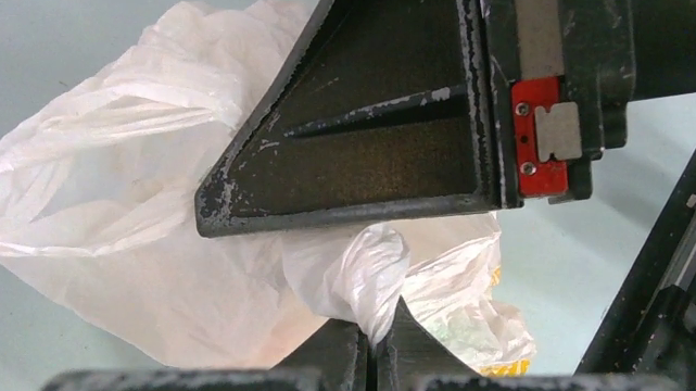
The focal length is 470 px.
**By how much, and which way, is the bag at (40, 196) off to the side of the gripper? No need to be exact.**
Estimate: 10cm left.

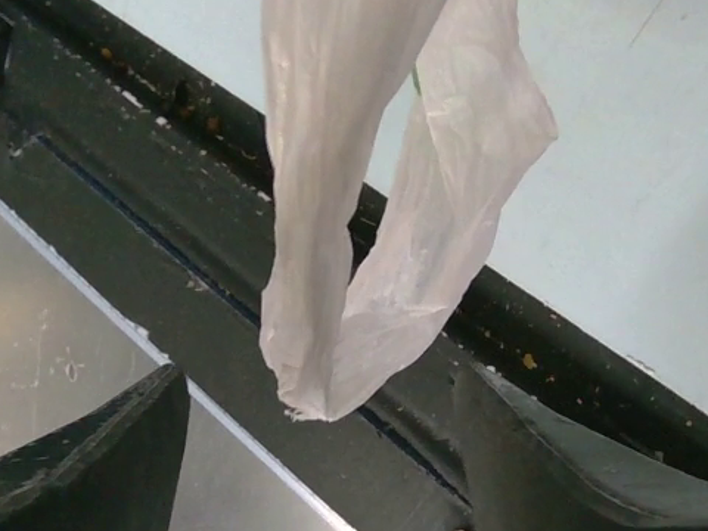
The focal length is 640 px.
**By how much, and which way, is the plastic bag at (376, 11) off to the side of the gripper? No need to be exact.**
Estimate: 1cm right.

